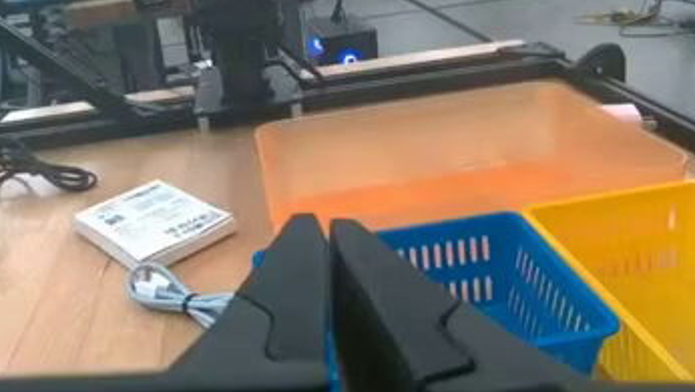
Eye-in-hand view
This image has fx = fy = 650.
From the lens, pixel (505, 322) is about 38.3 cm away.
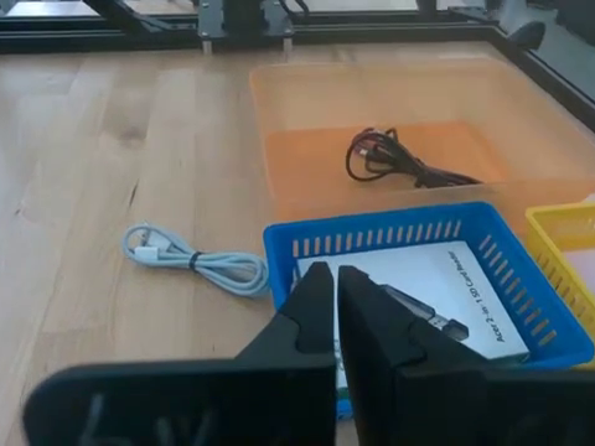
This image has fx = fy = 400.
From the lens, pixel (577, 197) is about 28.8 cm away.
